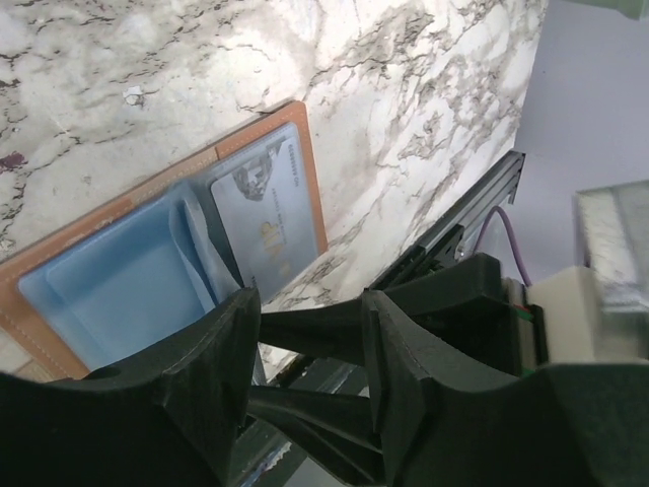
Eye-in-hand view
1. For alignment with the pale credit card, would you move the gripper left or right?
Left
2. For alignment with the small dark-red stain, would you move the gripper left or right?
Left
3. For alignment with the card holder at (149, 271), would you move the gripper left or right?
Left
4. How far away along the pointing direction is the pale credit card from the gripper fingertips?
7.5 cm
